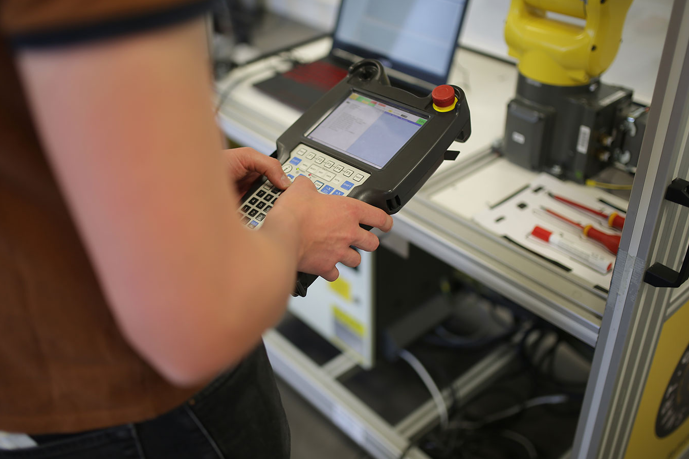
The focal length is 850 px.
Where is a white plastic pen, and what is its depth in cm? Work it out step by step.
Location: (574, 250)
Endpoints: (533, 228), (611, 268)
Apparent size = √((611 − 533)² + (268 − 228)²) = 88 px
Physical size ≈ 14.9 cm
Distance from the camera = focal length × physical size / apparent size = 850 × 14.9 / 88 = 143.9 cm
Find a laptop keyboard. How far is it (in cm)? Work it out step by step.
Location: (316, 74)
Endpoints: (283, 74), (347, 74)
Apparent size = 347 − 283 = 64 px
Physical size ≈ 15.5 cm
Distance from the camera = focal length × physical size / apparent size = 850 × 15.5 / 64 = 205.9 cm
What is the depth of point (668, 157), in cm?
114.1
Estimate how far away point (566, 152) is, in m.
1.59
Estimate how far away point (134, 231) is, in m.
0.84
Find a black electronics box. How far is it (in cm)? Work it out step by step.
Location: (564, 127)
Endpoints: (505, 136), (626, 110)
Apparent size = √((626 − 505)² + (136 − 110)²) = 124 px
Physical size ≈ 23.1 cm
Distance from the camera = focal length × physical size / apparent size = 850 × 23.1 / 124 = 158.3 cm
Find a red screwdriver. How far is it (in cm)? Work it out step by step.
Location: (591, 232)
Endpoints: (542, 208), (619, 246)
Apparent size = √((619 − 542)² + (246 − 208)²) = 86 px
Physical size ≈ 14.5 cm
Distance from the camera = focal length × physical size / apparent size = 850 × 14.5 / 86 = 143.3 cm
